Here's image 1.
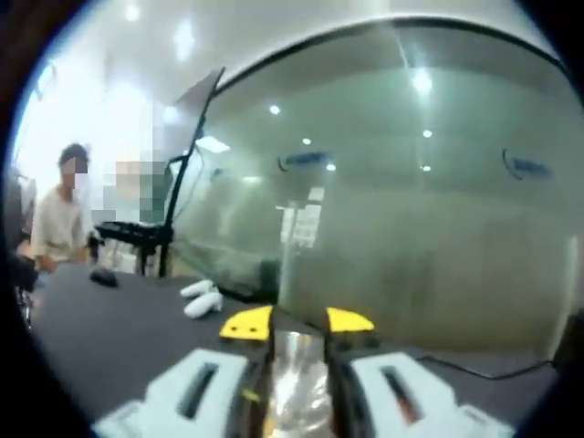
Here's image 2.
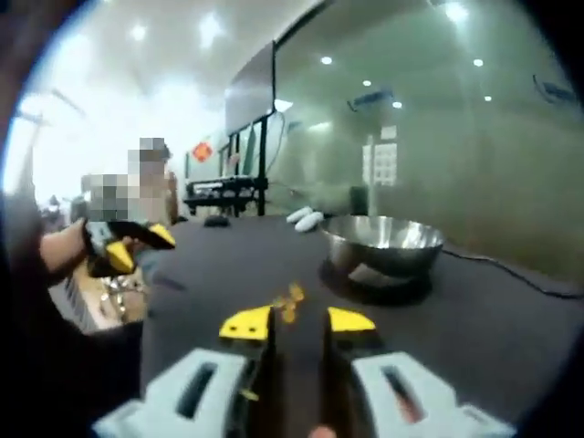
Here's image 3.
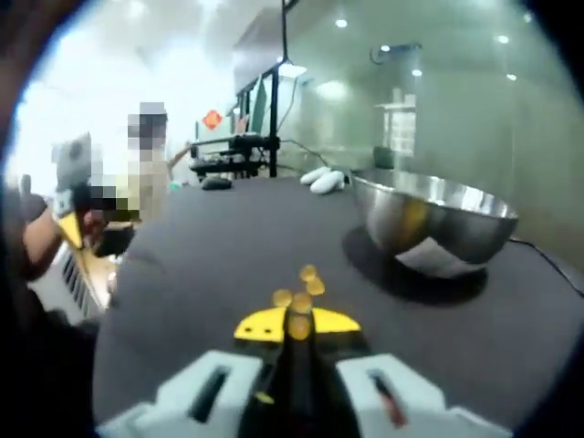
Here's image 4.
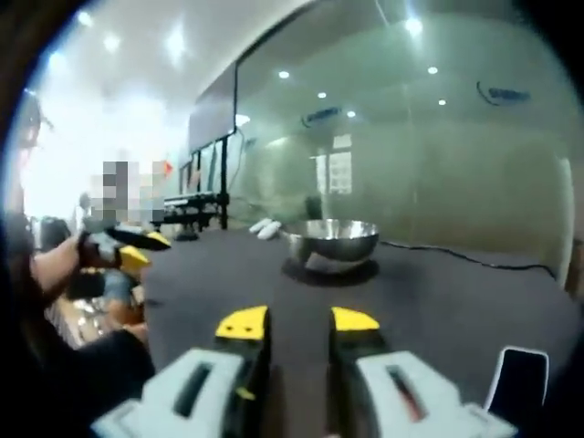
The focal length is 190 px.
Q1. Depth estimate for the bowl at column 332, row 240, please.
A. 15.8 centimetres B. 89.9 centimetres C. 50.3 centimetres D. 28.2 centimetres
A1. D.

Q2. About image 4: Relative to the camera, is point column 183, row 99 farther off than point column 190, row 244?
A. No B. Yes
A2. B.

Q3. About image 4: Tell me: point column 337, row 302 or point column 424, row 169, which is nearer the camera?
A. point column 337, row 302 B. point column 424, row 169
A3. A.

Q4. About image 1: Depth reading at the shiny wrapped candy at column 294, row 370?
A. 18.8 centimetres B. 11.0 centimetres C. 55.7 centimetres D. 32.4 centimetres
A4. A.

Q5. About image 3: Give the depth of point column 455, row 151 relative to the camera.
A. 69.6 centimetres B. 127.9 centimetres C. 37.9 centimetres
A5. C.

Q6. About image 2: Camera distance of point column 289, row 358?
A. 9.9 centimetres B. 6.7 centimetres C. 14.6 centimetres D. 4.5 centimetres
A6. C.

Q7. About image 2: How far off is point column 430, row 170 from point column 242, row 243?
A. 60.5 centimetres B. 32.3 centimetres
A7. A.

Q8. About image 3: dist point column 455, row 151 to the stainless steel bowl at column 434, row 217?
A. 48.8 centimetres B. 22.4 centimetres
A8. A.

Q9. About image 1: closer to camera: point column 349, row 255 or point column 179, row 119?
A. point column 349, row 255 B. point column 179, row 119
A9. A.

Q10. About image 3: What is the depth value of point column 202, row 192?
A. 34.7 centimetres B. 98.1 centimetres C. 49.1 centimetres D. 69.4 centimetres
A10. C.

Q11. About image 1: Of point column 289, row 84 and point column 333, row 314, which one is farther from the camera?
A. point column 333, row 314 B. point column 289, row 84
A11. B.

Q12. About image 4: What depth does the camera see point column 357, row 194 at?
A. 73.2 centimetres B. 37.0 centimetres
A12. A.

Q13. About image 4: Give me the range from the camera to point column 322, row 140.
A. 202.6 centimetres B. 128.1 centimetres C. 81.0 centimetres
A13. C.

